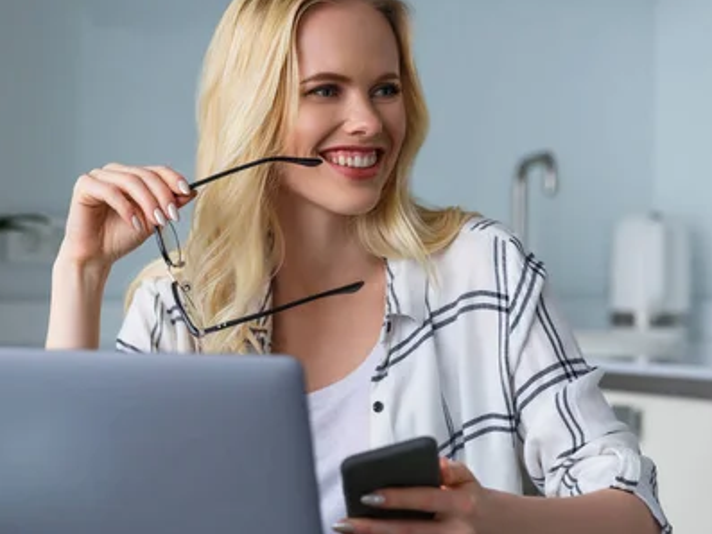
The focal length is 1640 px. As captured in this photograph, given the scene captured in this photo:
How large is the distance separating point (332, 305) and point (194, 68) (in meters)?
1.79

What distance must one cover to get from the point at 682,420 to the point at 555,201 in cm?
119

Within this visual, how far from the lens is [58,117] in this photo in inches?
134

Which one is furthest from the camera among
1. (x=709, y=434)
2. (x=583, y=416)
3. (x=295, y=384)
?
(x=709, y=434)

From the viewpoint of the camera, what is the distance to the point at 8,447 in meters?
1.07

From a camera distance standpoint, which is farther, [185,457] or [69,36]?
[69,36]

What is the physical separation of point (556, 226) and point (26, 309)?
1.48 m

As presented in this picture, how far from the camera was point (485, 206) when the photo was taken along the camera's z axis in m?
4.04

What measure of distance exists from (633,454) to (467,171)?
2.41m

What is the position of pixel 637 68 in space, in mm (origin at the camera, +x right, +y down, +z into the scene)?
(741, -522, 4330)

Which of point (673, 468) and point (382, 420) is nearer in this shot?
point (382, 420)

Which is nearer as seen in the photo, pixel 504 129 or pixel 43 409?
pixel 43 409

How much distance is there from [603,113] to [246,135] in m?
2.57

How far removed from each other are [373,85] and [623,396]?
1.55m

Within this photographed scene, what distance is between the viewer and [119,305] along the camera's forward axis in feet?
11.5

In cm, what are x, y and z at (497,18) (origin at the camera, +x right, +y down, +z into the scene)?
(35, -61, 405)

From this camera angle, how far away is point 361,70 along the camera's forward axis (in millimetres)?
1828

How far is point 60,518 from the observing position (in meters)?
1.07

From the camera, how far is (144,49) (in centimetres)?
352

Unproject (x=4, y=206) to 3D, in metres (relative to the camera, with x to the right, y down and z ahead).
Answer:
(-0.72, -0.12, 3.35)

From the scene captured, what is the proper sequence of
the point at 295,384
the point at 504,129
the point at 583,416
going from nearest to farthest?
the point at 295,384
the point at 583,416
the point at 504,129

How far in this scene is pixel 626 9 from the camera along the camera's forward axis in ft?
14.1

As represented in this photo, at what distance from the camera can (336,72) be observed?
1.82 m
